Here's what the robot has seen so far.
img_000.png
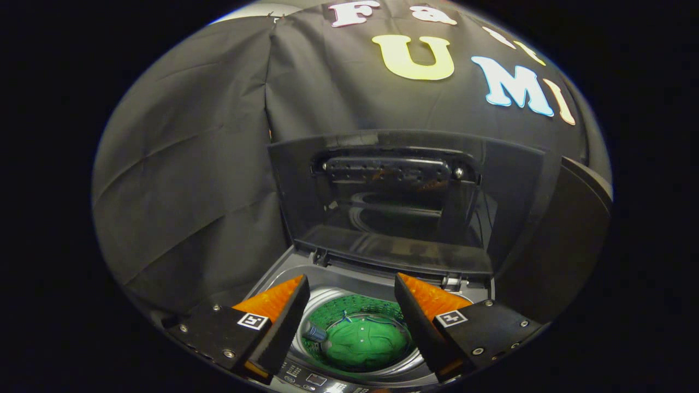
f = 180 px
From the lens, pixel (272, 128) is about 59.6 cm away.
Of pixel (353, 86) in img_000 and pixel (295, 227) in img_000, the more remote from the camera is pixel (353, 86) in img_000.
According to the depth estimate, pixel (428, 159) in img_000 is 16.5 cm from the camera.
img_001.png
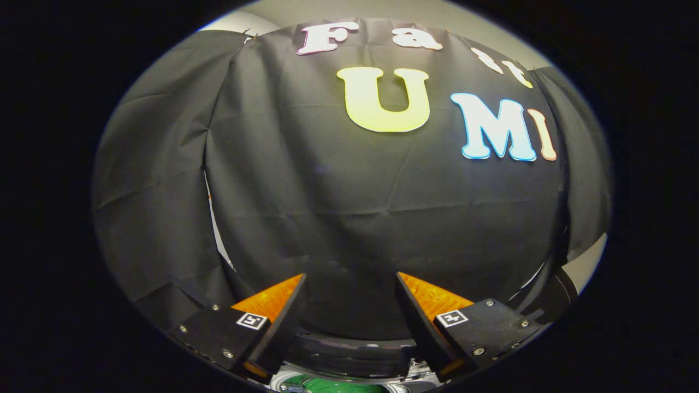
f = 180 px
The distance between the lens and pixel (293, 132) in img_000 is 60.7 cm.
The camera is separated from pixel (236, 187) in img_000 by 56.1 cm.
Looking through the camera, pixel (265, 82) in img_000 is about 50.7 cm away.
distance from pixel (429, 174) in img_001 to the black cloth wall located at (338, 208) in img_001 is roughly 30.8 cm
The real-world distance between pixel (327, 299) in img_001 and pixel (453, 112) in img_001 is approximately 91.8 cm.
